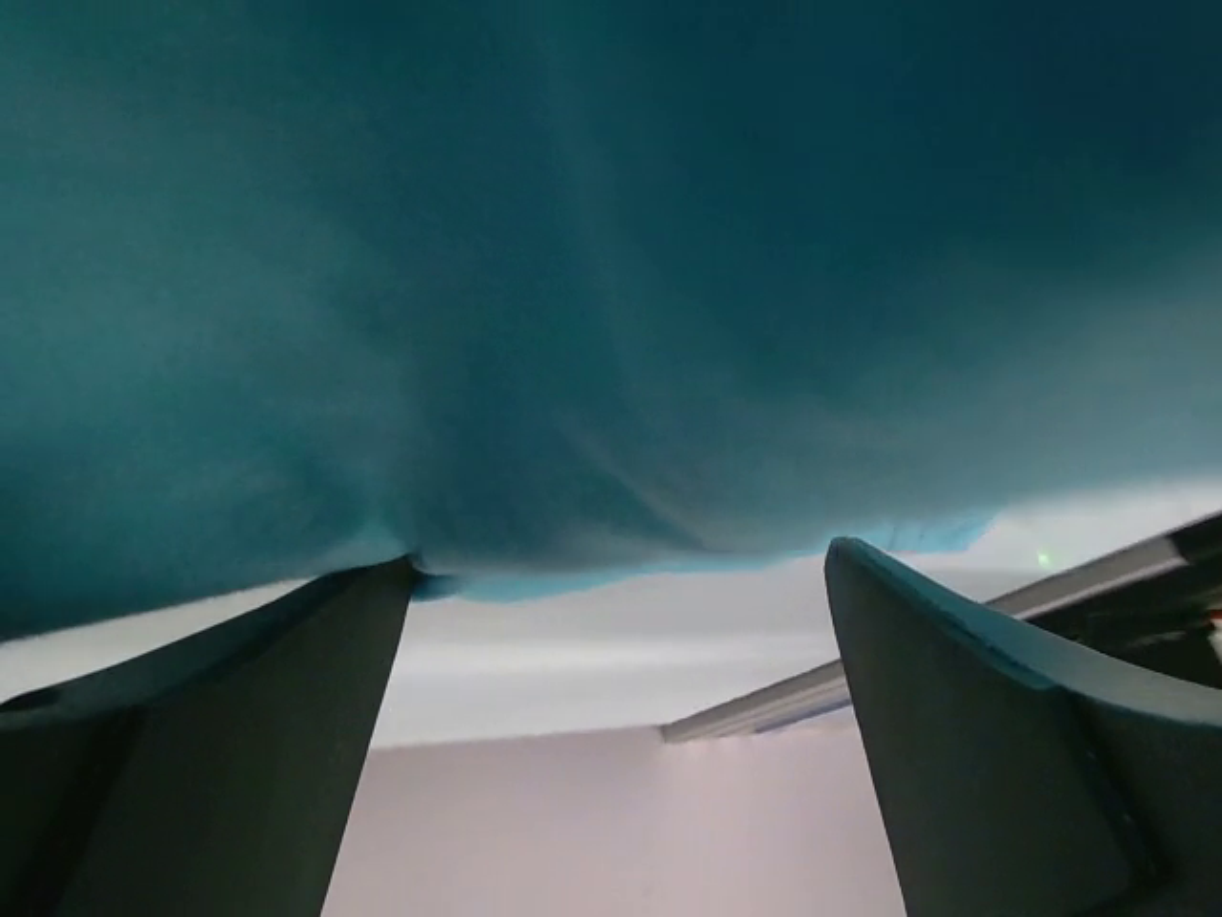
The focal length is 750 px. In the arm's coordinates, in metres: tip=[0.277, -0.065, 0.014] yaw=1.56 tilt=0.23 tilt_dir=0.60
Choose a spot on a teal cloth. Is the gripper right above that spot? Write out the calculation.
Teal cloth: pixel (277, 268)
Going straight down, the gripper lands at: (606, 537)
Offset right in the picture ≈ -0.033 m
Offset up in the picture ≈ 0.082 m
Picture right, in the arm's axes = (cos(yaw), sin(yaw)) = (cos(1.56), sin(1.56)) = (0.011, 1.000)
Picture up, in the arm's axes = (-sin(yaw), cos(yaw)) = (-1.000, 0.011)
Move = offset right · picture right + offset up · picture up = -0.033 · (0.011, 1.000) + 0.082 · (-1.000, 0.011) = (-0.082, -0.032) m
New position = tip + move = (0.277, -0.065) + (-0.082, -0.032) = (0.195, -0.097) m
Length of the move = √((-0.082)² + (-0.032)²) = 0.088 m
Lined up (within 0.02 m)? 0.088 ≥ 0.02, so no
